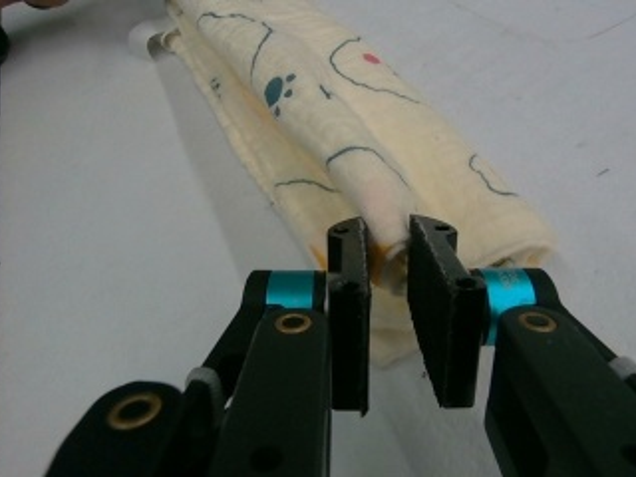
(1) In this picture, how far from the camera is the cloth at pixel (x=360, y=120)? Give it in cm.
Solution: 16 centimetres.
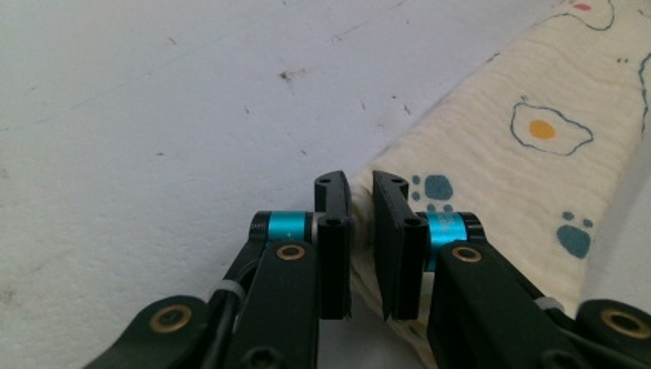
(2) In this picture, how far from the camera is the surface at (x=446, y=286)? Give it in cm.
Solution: 7 centimetres.
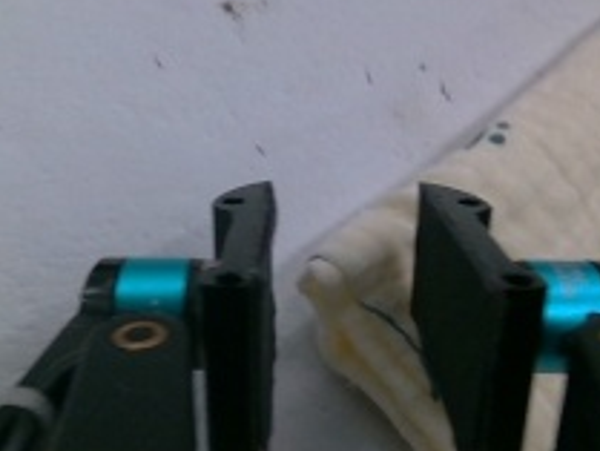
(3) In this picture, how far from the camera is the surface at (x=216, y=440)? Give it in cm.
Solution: 7 centimetres.
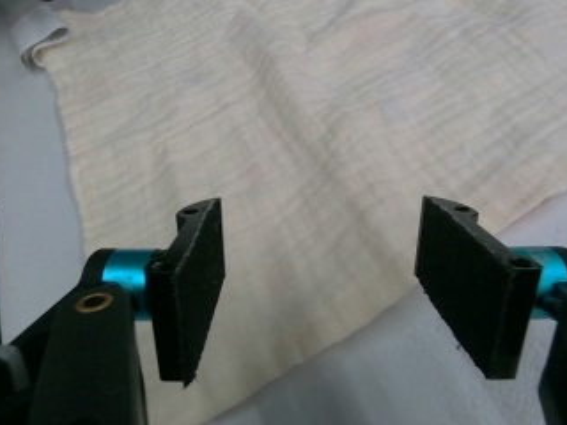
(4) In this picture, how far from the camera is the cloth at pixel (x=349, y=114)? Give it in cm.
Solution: 18 centimetres.
